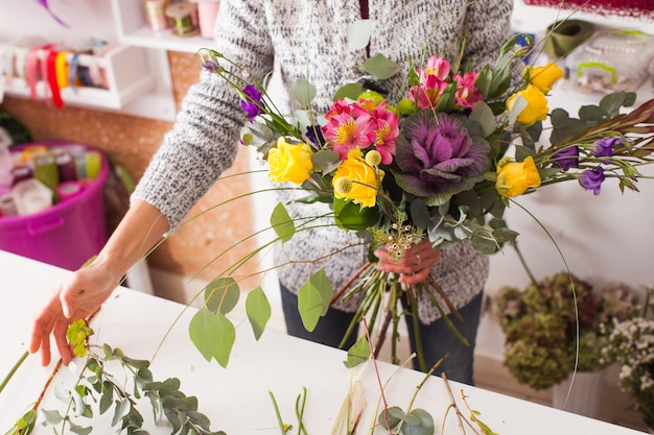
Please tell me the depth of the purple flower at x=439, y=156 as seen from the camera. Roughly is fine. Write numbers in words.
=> Five feet.
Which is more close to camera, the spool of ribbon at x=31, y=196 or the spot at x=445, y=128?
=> The spot at x=445, y=128.
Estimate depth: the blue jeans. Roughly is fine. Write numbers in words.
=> Six feet.
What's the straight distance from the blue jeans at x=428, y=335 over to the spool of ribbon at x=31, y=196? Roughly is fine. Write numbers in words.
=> Four feet.
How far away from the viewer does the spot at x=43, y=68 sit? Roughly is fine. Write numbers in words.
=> Eight feet.
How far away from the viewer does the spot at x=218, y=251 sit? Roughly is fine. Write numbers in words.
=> Ten feet.
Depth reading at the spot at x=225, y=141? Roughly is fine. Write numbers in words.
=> Six feet.
